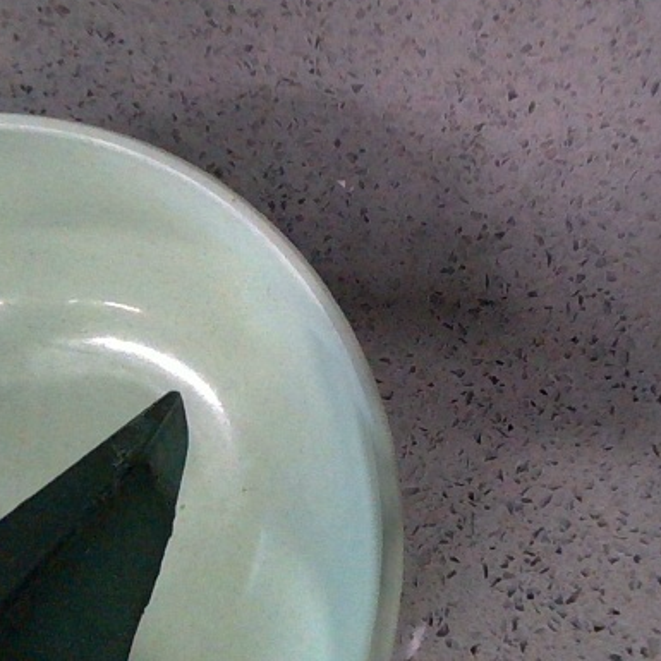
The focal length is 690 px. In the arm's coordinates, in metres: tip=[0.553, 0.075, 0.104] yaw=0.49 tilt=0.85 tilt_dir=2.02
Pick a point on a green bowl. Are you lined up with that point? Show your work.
Green bowl: pixel (52, 275)
Where the gripper would land, going straight down: (418, 436)
Offset right in the picture ≈ -0.074 m
Offset up in the picture ≈ 0.027 m
Picture right, in the arm's axes = (cos(yaw), sin(yaw)) = (cos(0.49), sin(0.49)) = (0.882, 0.471)
Picture up, in the arm's axes = (-sin(yaw), cos(yaw)) = (-0.471, 0.882)
Move = offset right × picture right + offset up × picture up = -0.074 × (0.882, 0.471) + 0.027 × (-0.471, 0.882) = (-0.078, -0.011) m
New position = tip + move = (0.553, 0.075) + (-0.078, -0.011) = (0.475, 0.064) m
Distance to move = √((-0.078)² + (-0.011)²) = 0.079 m
Lined up (within 0.02 m)? 0.079 ≥ 0.02, so no
